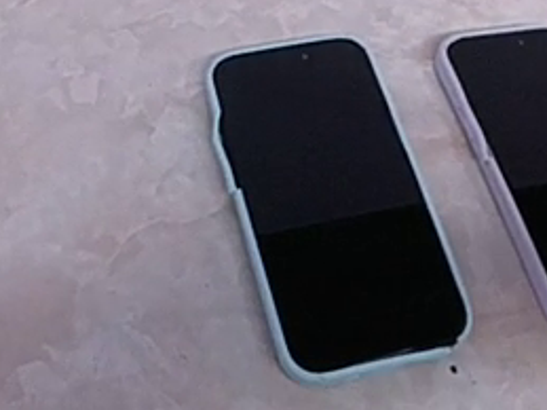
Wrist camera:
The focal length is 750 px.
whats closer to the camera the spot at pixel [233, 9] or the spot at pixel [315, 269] The spot at pixel [315, 269]
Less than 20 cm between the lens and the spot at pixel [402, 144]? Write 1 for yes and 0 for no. 0
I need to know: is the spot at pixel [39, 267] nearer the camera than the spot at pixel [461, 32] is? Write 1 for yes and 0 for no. 1
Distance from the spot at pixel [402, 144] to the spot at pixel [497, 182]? 4.4 cm
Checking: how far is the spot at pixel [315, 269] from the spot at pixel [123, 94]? 12.0 cm
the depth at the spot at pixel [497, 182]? 30.7 cm
